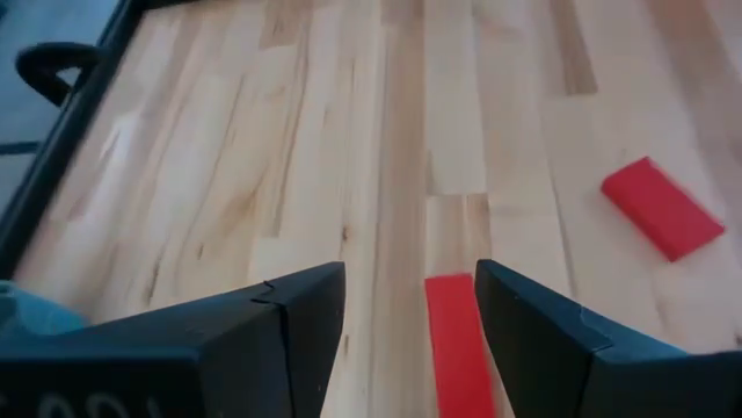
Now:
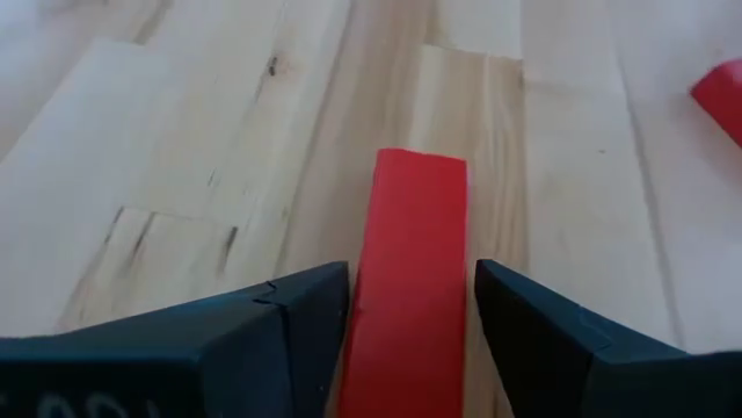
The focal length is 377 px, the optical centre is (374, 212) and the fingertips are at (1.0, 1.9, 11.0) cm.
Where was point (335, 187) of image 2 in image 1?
[391, 306]
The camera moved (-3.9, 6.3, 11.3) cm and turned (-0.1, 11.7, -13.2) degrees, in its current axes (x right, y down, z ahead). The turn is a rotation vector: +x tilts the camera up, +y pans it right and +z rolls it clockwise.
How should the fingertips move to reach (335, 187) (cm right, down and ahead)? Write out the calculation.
In image 1: (391, 306)
Lens distortion: small
Without the rotation = (391, 306) rotated by (0.1, -11.7, 13.2) degrees = (292, 299)
Shift in y = 299 − 187 = 112 px
Pixels from centre = 299 − 212 = 87 px
Depth = (focal length × move down − pixels from centre × move ahead) / shift = (377 × 6.3 − 87 × 11.3) / 112 = (2375.1 − 983.1) / 112 = 1392 / 112 = 12.4 cm
Right of the camera = (x − centre x) × depth / focal length = (335 − 374) × 12.4 / 377 = -1.3 cm
Down from the camera = (y − centre y) × depth / focal length = (187 − 212) × 12.4 / 377 = -0.8 cm
Offset = (right, down, depth) − fingertips = (-1.3, -0.8, 12.4) − (1.0, 1.9, 11.0) = (-2.3, -2.7, 1.4) cm
Between the fingers? no
